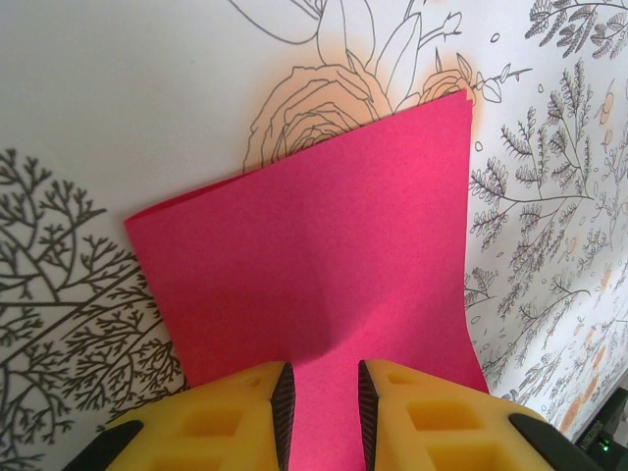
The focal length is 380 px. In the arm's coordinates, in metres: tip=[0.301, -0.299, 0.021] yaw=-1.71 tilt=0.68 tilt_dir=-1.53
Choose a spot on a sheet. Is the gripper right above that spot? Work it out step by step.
Sheet: at (324, 245)
Going straight down, the gripper lands at: (310, 364)
Offset right in the image ≈ 0.005 m
Offset up in the image ≈ 0.032 m
Image right, in the arm's axes = (cos(yaw), sin(yaw)) = (cos(-1.71), sin(-1.71)) = (-0.139, -0.990)
Image up, in the arm's axes = (-sin(yaw), cos(yaw)) = (0.990, -0.139)
Move = offset right × image right + offset up × image up = 0.005 × (-0.139, -0.990) + 0.032 × (0.990, -0.139) = (0.031, -0.009) m
New position = tip + move = (0.301, -0.299) + (0.031, -0.009) = (0.332, -0.308) m
Distance to move = √(0.031² + (-0.009)²) = 0.032 m
Lined up (within 0.02 m)? 0.032 ≥ 0.02, so no
